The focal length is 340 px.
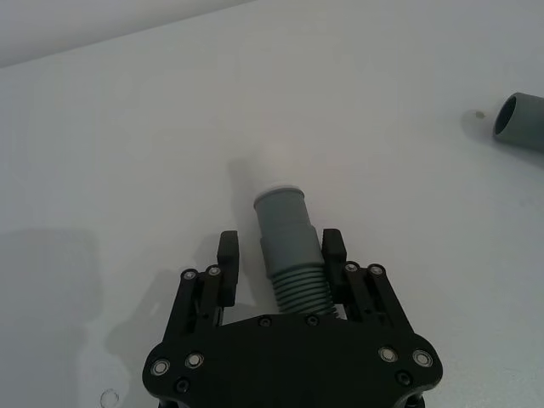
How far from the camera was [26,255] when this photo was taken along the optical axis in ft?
0.56

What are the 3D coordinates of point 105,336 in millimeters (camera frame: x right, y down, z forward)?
(-79, 63, 159)

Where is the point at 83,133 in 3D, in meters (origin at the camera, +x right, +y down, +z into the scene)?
(-0.116, -0.044, 0.205)

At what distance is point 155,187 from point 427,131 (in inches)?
7.61

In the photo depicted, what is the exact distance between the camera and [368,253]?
0.19 meters

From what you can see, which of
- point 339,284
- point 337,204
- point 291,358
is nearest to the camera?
point 291,358

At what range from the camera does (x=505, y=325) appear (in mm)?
178

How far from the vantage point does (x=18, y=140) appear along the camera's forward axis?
0.644ft

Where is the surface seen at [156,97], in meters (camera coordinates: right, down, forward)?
(-0.077, -0.073, 0.225)

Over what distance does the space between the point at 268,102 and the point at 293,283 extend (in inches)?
5.46

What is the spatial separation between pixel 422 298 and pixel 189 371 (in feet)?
0.45

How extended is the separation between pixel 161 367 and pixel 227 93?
7.32 inches

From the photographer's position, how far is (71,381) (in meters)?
0.15

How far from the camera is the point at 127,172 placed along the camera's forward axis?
19.7cm

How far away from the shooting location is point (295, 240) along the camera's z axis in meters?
0.15

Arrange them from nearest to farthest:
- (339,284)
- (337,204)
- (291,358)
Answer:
(291,358)
(339,284)
(337,204)

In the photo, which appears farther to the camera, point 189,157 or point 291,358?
point 189,157

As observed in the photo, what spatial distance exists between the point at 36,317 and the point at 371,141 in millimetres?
219

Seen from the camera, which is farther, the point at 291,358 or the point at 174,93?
the point at 174,93

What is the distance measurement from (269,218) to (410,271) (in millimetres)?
92

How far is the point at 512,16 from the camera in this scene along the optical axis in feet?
1.08

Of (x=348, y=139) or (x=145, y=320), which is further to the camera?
(x=348, y=139)

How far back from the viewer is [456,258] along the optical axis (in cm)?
19.5
